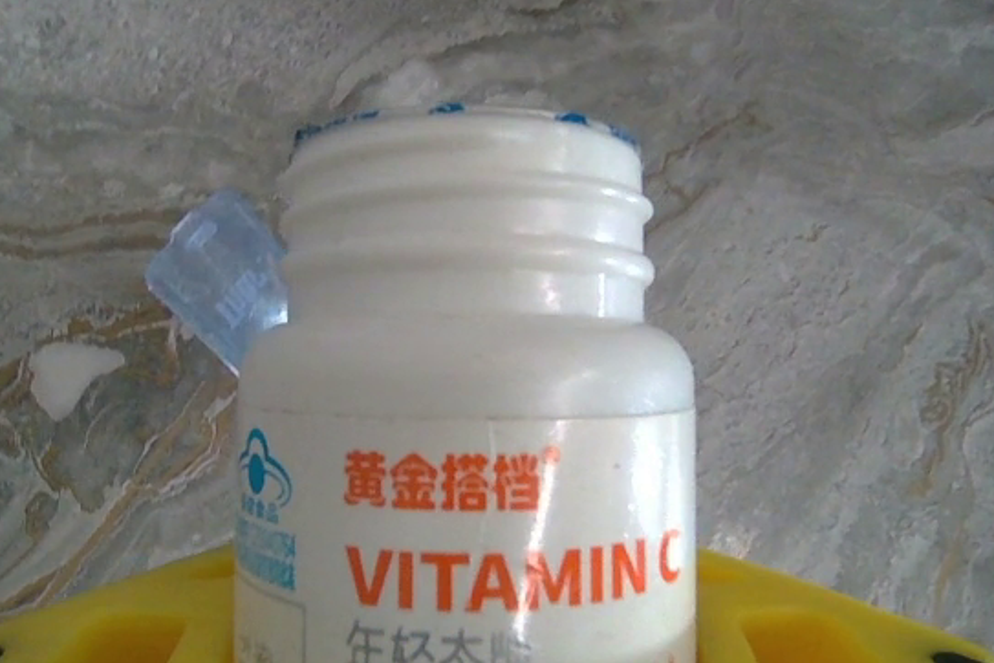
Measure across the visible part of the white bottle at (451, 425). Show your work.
Physical size ≈ 4.0 cm
Edges: (238, 425), (692, 425)
Size in the image = 692 - 238 = 454 px
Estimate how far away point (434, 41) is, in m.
0.246
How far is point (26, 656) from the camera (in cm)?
6.4
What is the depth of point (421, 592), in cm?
5.4
